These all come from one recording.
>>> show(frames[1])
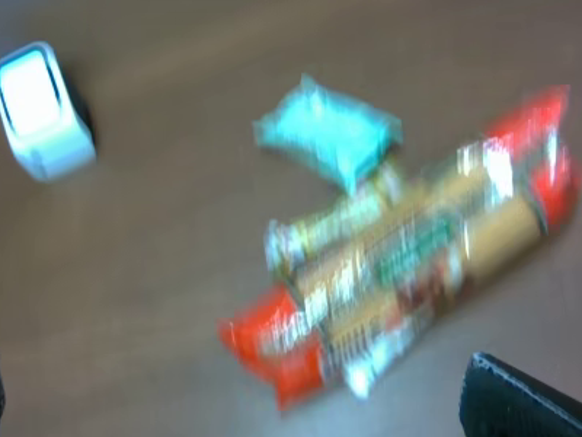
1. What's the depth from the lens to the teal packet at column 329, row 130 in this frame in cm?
48.7 cm.
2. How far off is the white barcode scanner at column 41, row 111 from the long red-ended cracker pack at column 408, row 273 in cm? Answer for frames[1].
45.1 cm.
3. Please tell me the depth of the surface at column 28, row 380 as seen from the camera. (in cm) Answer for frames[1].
44.7 cm.
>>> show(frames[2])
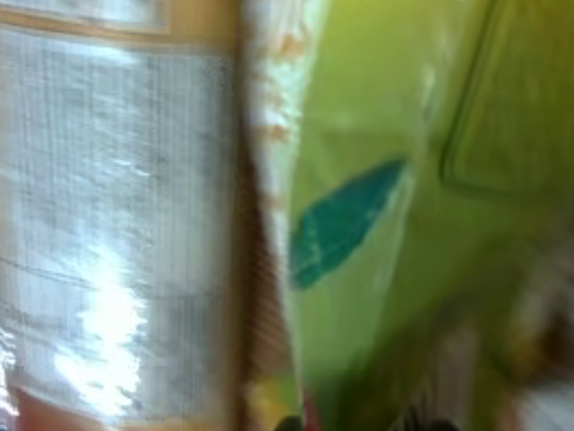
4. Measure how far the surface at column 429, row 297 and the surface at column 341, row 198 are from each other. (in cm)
1.7 cm.
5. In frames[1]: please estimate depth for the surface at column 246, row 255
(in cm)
46.7 cm.
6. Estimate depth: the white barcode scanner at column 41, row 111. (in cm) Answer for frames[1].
52.8 cm.
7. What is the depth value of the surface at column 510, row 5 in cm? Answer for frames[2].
7.2 cm.
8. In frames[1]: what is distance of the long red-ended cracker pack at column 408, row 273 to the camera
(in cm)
35.6 cm.
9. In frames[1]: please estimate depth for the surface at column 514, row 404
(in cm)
8.4 cm.
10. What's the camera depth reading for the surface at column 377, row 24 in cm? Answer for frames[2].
7.4 cm.
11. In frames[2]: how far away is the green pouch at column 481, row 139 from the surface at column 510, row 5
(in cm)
1.5 cm.
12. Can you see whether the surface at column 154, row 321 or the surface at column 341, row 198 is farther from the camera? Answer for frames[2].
The surface at column 154, row 321.
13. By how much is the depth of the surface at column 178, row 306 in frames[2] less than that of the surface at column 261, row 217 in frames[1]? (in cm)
33.8 cm.
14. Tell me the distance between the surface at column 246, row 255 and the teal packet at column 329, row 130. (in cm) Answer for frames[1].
15.2 cm.
